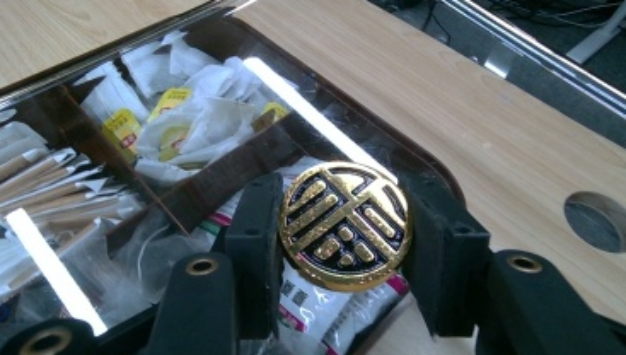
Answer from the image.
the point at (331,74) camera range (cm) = 34.3
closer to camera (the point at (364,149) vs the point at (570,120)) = point at (364,149)
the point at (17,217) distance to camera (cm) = 19.0
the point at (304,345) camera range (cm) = 16.6
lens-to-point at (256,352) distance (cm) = 15.3
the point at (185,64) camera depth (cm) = 27.5
